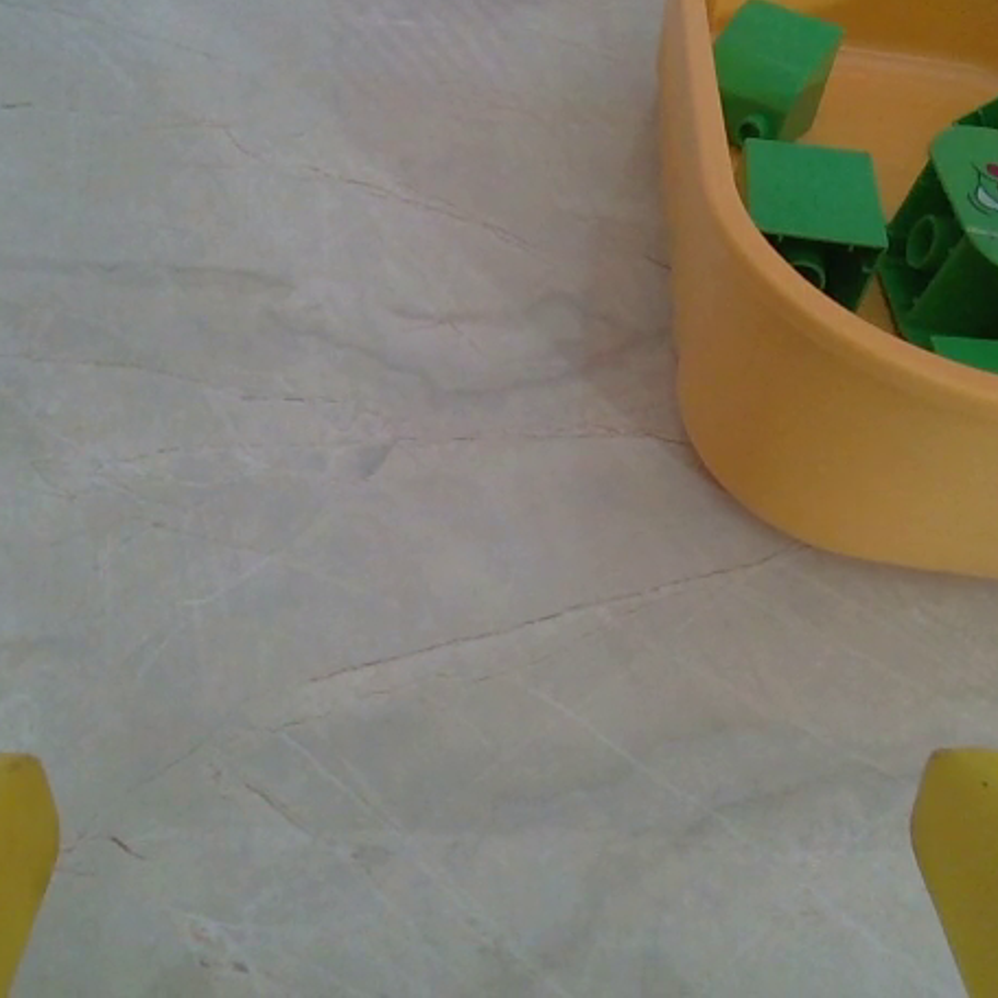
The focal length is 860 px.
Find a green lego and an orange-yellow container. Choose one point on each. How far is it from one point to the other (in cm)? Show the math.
Green lego: pixel (773, 55), depth ≈ 25.1 cm
Orange-yellow container: pixel (878, 449), depth ≈ 14.3 cm
Offset in the image plane ≈ 12.1 cm
Depth offset = 25.1 - 14.3 = 10.8 cm
Distance = sqrt(offset in the image plane^2 + depth offset^2) = sqrt(12.1^2 + 10.8^2) = 16.2 cm
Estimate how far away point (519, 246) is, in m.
0.237
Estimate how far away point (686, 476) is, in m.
0.192
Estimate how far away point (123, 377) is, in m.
0.199
